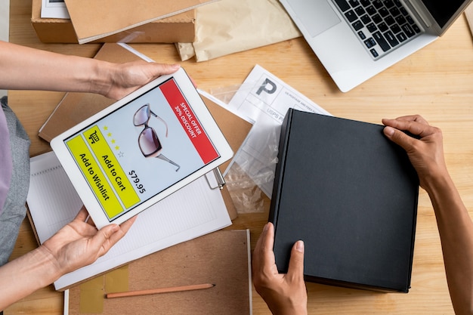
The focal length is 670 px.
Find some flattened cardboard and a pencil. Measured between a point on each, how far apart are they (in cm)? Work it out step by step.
Flattened cardboard: pixel (97, 103), depth ≈ 113.5 cm
Pencil: pixel (160, 290), depth ≈ 109.9 cm
Offset in the image plane ≈ 32.9 cm
Depth offset = 113.5 − 109.9 = 3.6 cm
Total distance = √(offset in the image plane² + depth offset²) = √(32.9² + 3.6²) = 33.1 cm
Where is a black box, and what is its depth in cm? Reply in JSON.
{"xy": [344, 203], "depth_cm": 103.7}
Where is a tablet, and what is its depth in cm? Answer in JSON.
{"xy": [141, 148], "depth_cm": 104.0}
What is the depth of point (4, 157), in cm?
97.9
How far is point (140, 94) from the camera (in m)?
1.045
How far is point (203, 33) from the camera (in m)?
1.164
